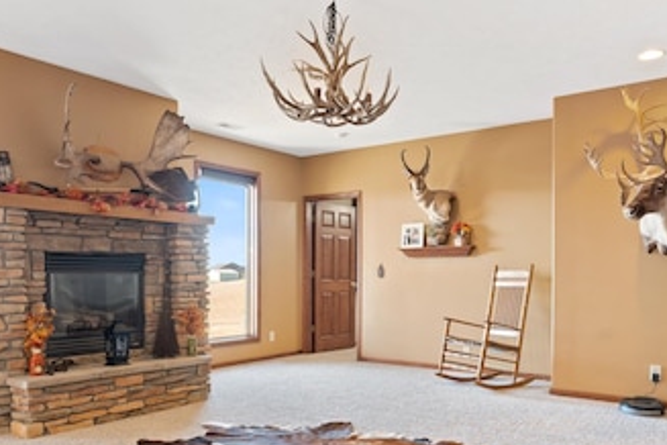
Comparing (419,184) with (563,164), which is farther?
(419,184)

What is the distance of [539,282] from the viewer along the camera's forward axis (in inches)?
237

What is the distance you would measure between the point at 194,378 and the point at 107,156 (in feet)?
6.13

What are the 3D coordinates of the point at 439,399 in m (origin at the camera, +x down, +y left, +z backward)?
(1.49, -0.90, -4.97)

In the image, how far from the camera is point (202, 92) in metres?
5.35

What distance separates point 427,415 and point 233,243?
3669 millimetres

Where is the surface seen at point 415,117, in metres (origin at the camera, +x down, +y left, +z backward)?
(-0.99, -0.80, -6.08)

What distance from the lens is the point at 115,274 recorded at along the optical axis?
16.1 ft

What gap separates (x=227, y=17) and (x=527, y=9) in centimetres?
178

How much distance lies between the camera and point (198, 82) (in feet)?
16.7

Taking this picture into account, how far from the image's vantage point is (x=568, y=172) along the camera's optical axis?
5.23 metres

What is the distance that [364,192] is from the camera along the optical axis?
292 inches

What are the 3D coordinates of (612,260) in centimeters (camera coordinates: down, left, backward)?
(32, -230, -495)

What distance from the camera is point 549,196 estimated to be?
603cm

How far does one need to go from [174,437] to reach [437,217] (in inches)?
152

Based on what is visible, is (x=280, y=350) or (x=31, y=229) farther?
(x=280, y=350)

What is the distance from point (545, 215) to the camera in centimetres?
605

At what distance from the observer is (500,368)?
612cm

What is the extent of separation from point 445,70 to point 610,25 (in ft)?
3.99

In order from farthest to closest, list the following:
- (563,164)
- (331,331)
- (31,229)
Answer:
(331,331) → (563,164) → (31,229)

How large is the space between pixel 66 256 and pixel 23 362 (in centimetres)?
86

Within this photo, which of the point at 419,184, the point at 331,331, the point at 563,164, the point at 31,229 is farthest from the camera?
the point at 331,331

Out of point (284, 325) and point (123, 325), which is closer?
point (123, 325)
